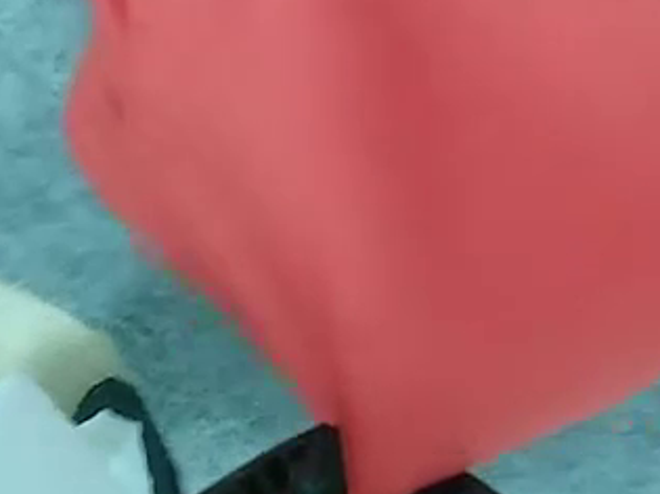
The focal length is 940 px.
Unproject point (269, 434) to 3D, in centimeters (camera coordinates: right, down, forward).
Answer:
(-1.5, 4.5, 22.8)

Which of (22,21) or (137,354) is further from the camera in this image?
(137,354)

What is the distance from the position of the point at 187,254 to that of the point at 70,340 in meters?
0.044

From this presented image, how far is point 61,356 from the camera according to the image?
22.8 cm

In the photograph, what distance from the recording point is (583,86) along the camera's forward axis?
153 millimetres

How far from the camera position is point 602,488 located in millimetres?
219

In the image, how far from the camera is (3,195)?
0.696ft

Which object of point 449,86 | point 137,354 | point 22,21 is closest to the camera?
point 449,86

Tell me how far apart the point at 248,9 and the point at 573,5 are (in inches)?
2.12

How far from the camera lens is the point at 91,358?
0.227 metres

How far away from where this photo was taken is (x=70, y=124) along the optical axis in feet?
0.664

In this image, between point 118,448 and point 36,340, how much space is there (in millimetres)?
32

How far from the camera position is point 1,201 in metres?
0.213

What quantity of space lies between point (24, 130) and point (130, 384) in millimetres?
63

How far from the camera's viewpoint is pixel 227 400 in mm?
225

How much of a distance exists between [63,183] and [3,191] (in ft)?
0.046

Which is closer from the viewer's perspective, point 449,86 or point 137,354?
point 449,86

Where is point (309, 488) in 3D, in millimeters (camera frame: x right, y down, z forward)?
(-3, 31, 119)

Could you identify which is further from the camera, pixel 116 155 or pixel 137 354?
pixel 137 354

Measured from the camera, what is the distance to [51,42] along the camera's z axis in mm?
196

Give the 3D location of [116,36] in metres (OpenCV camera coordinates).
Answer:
(-0.039, -0.038, 0.180)

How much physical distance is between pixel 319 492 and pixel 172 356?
10.9cm

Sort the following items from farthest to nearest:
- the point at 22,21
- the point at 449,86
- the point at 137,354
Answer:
1. the point at 137,354
2. the point at 22,21
3. the point at 449,86
